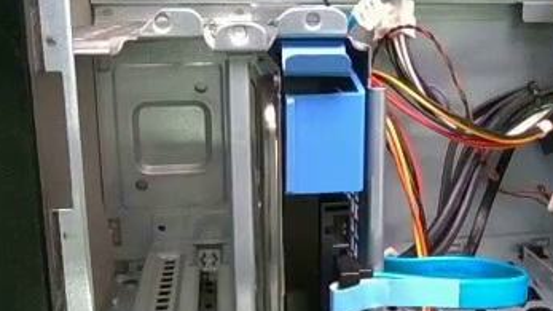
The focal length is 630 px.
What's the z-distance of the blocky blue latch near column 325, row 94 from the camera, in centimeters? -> 16.2
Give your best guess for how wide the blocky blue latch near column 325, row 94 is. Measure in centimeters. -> 2.0
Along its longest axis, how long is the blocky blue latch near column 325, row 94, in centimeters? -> 4.0
